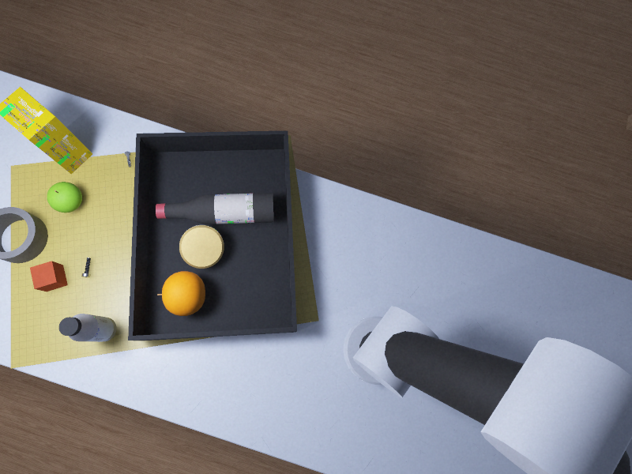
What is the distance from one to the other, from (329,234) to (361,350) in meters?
0.302

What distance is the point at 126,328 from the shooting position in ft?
2.847

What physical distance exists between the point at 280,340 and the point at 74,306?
1.336ft

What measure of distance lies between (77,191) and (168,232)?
19.2 cm

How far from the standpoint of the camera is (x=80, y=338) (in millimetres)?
750

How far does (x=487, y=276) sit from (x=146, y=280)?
2.310 ft

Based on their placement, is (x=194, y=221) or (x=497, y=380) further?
(x=194, y=221)

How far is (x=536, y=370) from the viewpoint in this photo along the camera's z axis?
40.0 centimetres

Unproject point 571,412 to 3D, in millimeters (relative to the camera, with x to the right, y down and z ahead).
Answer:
(207, 143, 362)

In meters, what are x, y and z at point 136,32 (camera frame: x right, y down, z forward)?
(-0.753, -0.856, 1.870)

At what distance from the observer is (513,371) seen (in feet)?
1.449

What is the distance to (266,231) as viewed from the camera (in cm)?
93.0

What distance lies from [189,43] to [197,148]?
1.154m

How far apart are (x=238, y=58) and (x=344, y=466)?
1615mm

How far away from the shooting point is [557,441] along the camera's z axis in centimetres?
35.6

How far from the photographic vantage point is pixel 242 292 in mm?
897

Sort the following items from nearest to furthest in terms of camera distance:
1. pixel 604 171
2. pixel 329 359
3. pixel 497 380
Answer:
1. pixel 497 380
2. pixel 329 359
3. pixel 604 171

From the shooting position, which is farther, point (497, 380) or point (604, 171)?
point (604, 171)

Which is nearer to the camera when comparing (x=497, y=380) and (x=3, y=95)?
(x=497, y=380)

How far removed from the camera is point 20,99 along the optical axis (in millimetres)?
791

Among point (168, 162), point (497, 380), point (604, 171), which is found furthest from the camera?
point (604, 171)

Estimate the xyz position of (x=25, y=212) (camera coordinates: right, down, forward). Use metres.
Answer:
(-0.558, -0.046, 0.858)

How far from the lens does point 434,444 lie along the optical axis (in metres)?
0.861
